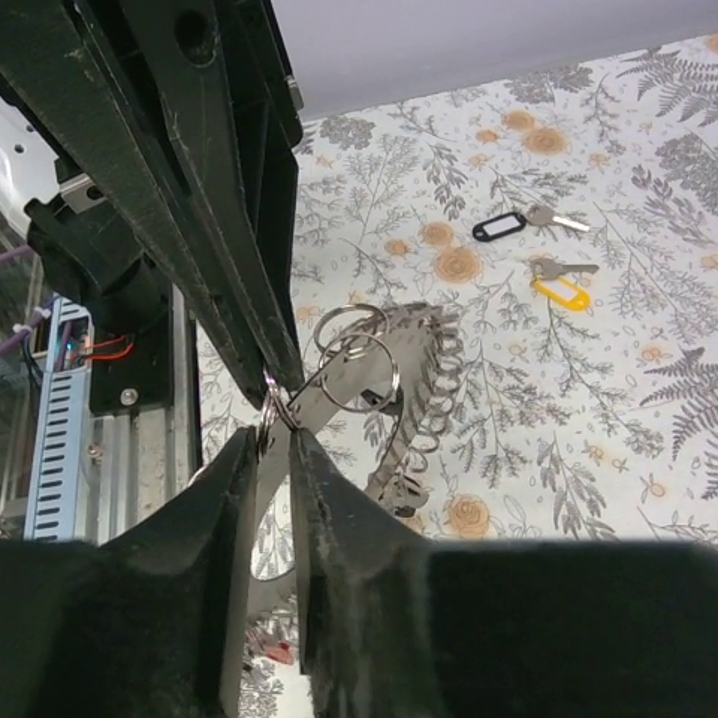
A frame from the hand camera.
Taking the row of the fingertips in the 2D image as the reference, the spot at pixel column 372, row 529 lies below it.
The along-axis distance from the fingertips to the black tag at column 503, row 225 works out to 34.6 centimeters.
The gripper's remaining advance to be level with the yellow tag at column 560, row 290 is 26.9 centimeters.
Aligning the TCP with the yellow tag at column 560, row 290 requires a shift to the right.
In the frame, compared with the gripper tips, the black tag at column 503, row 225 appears higher.
